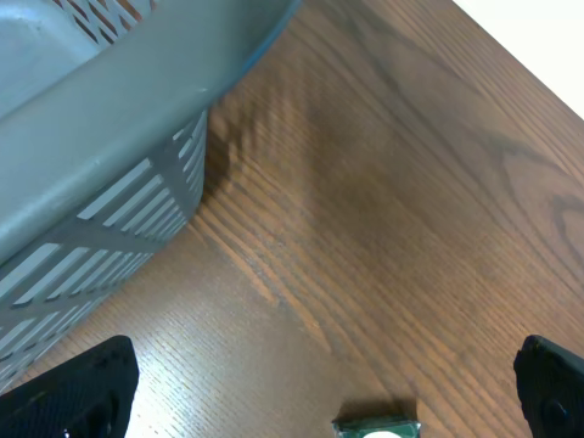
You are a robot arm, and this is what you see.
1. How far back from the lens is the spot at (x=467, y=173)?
Approximately 14.6 inches.
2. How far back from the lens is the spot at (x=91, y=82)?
Approximately 3.4 inches.
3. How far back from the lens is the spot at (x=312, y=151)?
Approximately 14.1 inches.
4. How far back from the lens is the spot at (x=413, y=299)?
Approximately 13.5 inches.
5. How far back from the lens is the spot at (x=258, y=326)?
Approximately 12.9 inches.
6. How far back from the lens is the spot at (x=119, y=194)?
Approximately 5.1 inches.
